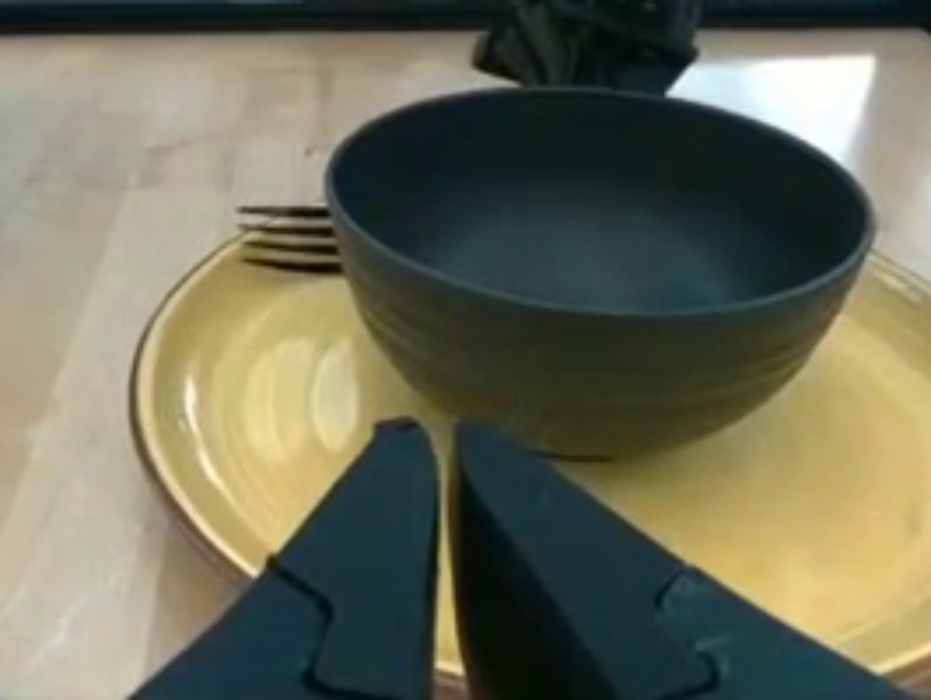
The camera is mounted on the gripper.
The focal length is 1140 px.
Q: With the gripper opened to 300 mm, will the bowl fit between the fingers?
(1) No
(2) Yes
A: (2)
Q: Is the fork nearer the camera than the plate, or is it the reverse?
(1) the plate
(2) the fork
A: (1)
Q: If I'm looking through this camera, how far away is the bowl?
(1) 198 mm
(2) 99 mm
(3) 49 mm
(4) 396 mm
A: (4)
